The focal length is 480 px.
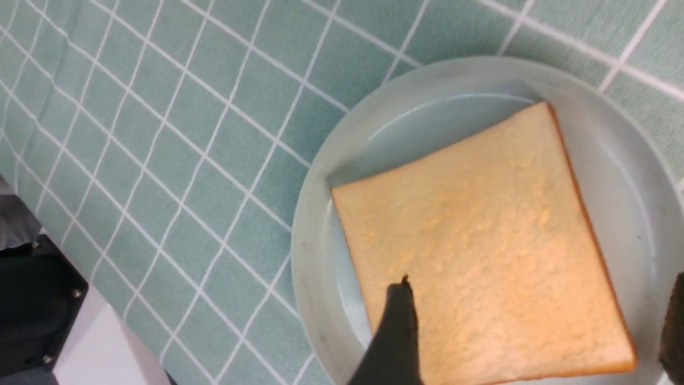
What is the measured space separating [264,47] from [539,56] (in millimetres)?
186

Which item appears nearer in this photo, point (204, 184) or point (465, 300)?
point (465, 300)

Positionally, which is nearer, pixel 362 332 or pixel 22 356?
pixel 362 332

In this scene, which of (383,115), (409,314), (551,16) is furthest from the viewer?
(383,115)

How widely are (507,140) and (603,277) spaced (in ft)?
0.23

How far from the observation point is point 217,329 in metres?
0.35

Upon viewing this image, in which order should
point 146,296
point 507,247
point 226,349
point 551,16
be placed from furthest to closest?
point 146,296
point 226,349
point 551,16
point 507,247

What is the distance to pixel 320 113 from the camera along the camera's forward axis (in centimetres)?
31.0

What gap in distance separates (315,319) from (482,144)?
5.63 inches

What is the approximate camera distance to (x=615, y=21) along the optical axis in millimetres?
221

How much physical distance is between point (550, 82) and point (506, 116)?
0.03m

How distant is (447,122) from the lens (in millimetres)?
259

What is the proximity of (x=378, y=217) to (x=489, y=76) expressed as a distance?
0.295ft

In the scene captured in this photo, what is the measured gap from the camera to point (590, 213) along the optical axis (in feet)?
0.72

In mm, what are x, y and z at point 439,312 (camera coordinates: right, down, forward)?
(41, 53, 231)

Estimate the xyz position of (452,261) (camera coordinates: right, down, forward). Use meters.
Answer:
(0.047, 0.028, 0.227)

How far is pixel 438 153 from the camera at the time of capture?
233 mm

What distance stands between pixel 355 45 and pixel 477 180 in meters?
0.13

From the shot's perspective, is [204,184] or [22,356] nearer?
[204,184]

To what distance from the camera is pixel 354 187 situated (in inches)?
10.20

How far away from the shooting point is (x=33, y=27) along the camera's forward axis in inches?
20.25

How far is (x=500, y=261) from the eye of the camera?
21.5cm

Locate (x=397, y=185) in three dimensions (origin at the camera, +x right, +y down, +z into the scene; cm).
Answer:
(2.3, -0.8, 24.4)
